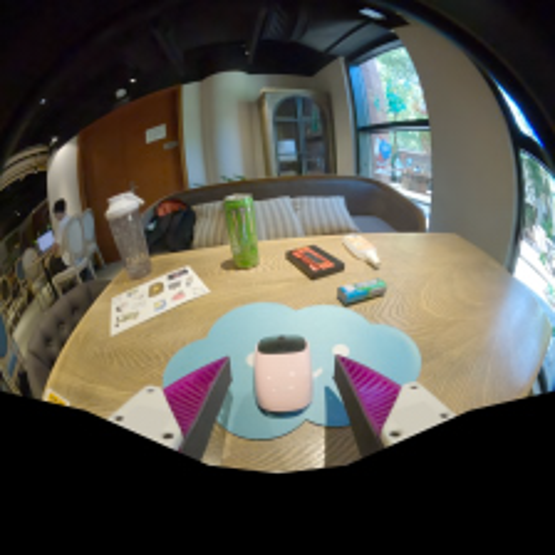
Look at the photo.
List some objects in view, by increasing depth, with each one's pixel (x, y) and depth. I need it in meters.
1. pink computer mouse: [283, 380], 0.187 m
2. blue cloud-shaped mat: [330, 330], 0.284 m
3. white sticker sheet: [137, 305], 0.364 m
4. clear plastic shaker bottle: [122, 214], 0.376 m
5. green can: [239, 214], 0.401 m
6. black red cassette box: [313, 261], 0.438 m
7. white squeeze bottle: [355, 244], 0.503 m
8. black backpack: [169, 229], 1.175 m
9. striped pillow: [276, 219], 1.202 m
10. striped pillow: [318, 214], 1.229 m
11. striped pillow: [209, 229], 1.241 m
12. gray sofa: [375, 206], 1.370 m

